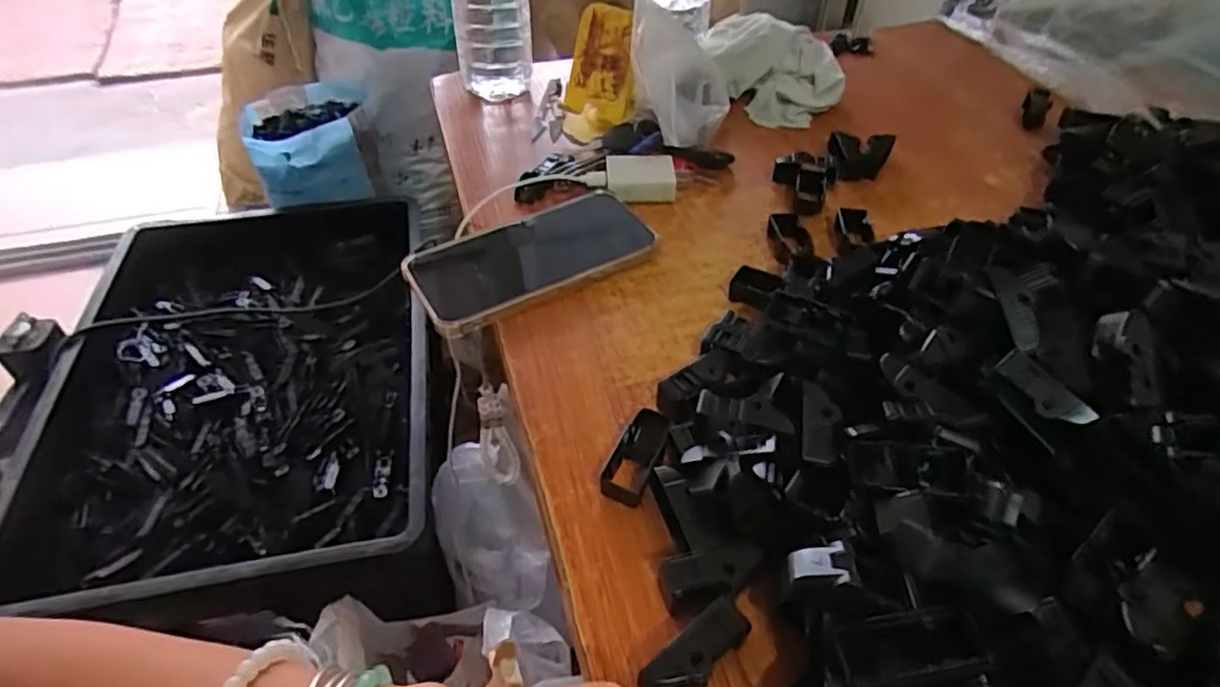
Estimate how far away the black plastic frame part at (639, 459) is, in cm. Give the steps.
Edge pixels: (655, 410), (614, 500)
True span ≈ 5.2 cm
Span in the image = √((655 − 614)² + (500 − 410)²) = 99 px
Focal length ≈ 670 px
Depth = focal length × true span ÷ span in the image = 670 × 5.2 ÷ 99 = 35.2 cm
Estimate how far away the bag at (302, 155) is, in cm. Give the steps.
Edge pixels: (242, 143), (375, 143)
True span ≈ 20.6 cm
Span in the image = 375 − 242 = 133 px
Depth = focal length × true span ÷ span in the image = 670 × 20.6 ÷ 133 = 103.8 cm
